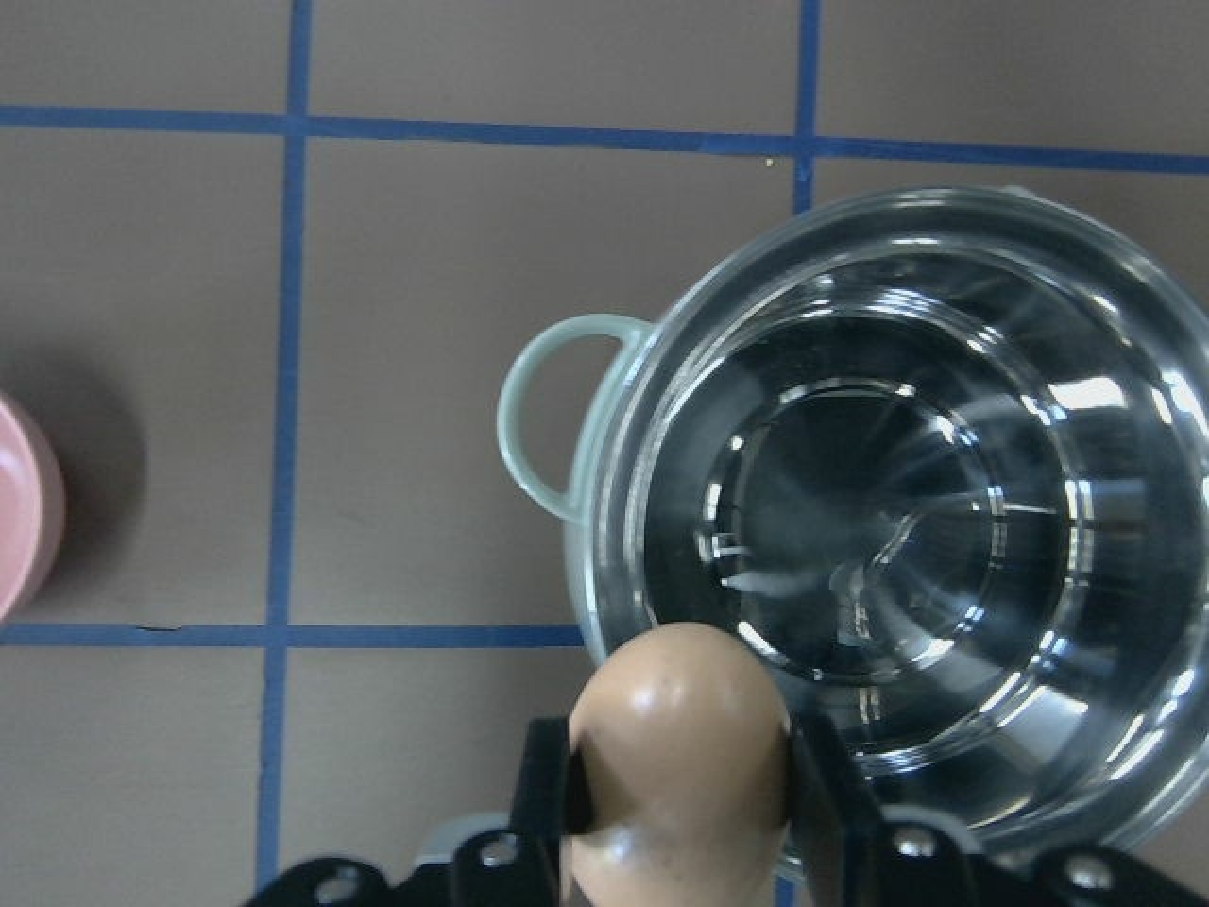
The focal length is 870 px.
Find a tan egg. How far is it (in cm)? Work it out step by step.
Pixel: (677, 722)
Edge pixels: (584, 765), (786, 765)
Size in the image = 786 - 584 = 202 px
Physical size ≈ 3.5 cm
Distance = focal length · physical size / size in the image = 870 · 3.5 / 202 = 15.1 cm
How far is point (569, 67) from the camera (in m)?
0.415
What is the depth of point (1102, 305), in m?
0.307
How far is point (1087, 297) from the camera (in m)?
0.308
